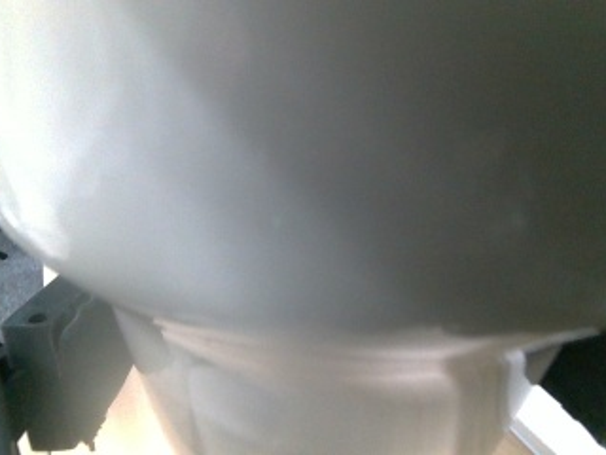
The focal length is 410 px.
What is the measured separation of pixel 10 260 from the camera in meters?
1.457

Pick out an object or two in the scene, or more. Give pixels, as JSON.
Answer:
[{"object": "tumbler", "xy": [288, 190]}]

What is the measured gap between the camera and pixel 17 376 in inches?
2.46

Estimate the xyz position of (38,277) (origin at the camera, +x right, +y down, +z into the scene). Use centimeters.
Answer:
(-92.8, 17.7, 138.6)

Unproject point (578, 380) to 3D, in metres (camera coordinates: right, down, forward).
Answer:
(0.049, 0.027, 0.075)

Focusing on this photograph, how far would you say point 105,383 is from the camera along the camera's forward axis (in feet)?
0.249

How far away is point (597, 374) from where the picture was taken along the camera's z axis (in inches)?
2.85

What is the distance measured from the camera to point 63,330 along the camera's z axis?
0.213ft

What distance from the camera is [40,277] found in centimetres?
138.6

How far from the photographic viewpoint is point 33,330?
0.062 metres

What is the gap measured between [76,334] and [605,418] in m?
0.091

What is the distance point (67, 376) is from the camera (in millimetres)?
66
